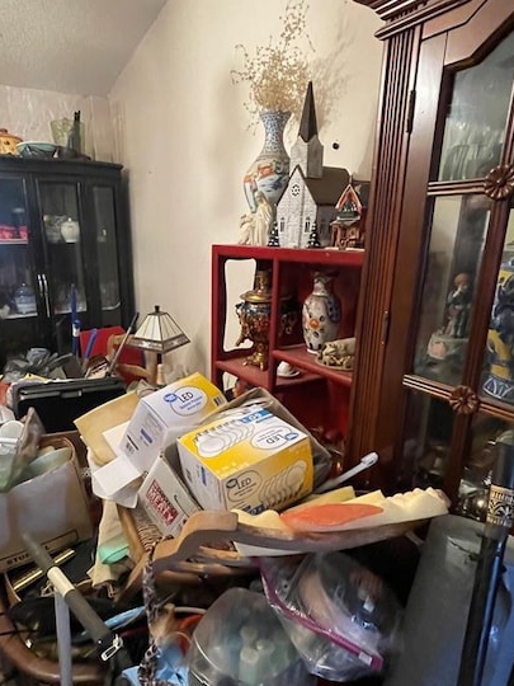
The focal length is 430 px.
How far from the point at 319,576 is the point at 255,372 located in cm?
63

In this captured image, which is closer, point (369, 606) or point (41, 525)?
point (369, 606)

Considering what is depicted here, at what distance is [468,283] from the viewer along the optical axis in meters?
0.63

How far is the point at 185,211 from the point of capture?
1836 millimetres

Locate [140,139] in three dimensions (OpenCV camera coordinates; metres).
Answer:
(-0.60, -1.00, 2.14)

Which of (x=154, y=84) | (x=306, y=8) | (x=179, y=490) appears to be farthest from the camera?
(x=154, y=84)

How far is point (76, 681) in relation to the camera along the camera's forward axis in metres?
0.69

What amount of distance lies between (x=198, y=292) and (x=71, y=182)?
96 centimetres

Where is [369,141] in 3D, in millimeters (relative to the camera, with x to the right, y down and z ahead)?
(254, -468, 1079)

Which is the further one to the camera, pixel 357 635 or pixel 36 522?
pixel 36 522

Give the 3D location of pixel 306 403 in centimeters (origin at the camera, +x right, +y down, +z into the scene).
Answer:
(13, 18, 123)

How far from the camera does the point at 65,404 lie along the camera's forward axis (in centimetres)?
128

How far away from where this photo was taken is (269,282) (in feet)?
3.88

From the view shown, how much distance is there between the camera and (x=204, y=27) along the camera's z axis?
1.58m

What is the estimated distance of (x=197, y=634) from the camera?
1.89ft

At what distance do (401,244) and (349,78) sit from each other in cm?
67

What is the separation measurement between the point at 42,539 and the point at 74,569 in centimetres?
11

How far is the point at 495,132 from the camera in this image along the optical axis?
23.2 inches

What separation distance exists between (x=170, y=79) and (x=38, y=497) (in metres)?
1.72

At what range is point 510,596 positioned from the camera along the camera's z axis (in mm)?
486

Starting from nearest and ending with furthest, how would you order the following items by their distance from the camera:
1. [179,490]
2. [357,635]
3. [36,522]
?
1. [357,635]
2. [179,490]
3. [36,522]

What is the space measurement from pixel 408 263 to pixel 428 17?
1.01 feet

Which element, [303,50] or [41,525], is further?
[303,50]
